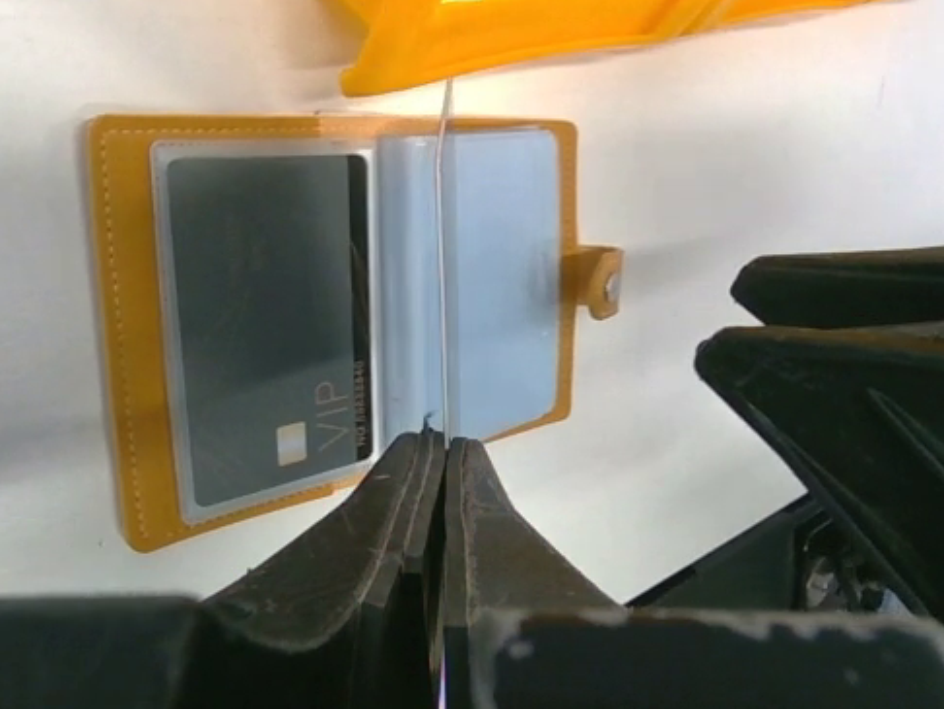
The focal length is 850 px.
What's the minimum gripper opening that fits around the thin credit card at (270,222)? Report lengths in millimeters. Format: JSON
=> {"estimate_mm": 52}
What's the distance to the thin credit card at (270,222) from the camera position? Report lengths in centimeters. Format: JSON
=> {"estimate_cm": 20.9}
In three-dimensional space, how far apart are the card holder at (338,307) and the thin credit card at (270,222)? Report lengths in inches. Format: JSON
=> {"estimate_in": 1.2}
